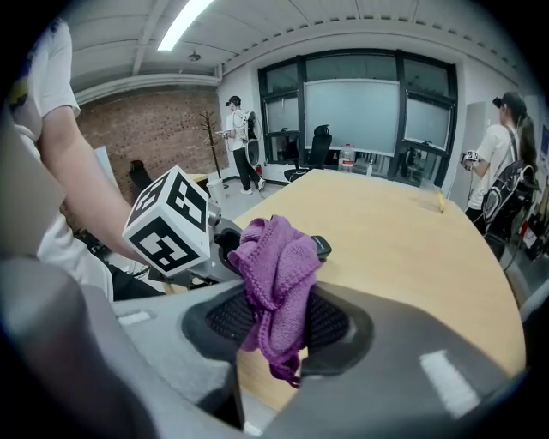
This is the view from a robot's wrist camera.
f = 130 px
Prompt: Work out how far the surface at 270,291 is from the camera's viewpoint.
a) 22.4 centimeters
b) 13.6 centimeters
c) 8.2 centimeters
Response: c) 8.2 centimeters

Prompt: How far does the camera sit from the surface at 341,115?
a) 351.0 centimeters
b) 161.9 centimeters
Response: b) 161.9 centimeters

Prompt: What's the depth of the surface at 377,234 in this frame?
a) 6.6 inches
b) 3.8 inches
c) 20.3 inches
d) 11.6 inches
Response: d) 11.6 inches

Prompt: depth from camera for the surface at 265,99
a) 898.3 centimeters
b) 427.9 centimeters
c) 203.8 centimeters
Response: c) 203.8 centimeters

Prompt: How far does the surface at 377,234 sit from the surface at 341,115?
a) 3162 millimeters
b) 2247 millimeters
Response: b) 2247 millimeters

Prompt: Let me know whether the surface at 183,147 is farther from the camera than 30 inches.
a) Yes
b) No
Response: a) Yes

